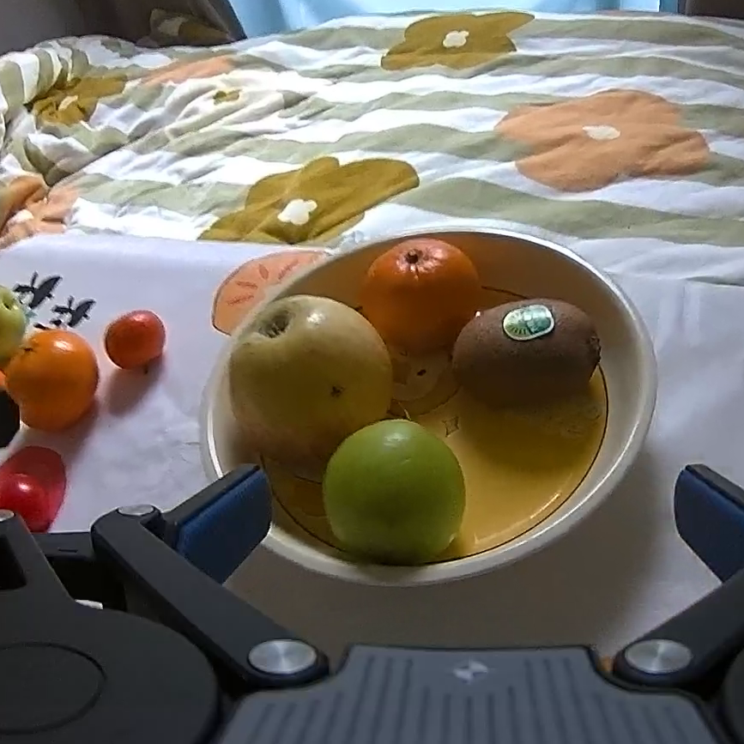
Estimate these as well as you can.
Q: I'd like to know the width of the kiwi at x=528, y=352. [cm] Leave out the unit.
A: 4.5
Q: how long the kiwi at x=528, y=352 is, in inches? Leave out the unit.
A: 2.6
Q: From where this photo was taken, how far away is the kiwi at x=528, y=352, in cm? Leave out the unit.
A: 26.5
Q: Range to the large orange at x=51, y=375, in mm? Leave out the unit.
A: 299
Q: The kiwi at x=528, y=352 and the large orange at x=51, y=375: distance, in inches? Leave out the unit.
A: 10.1
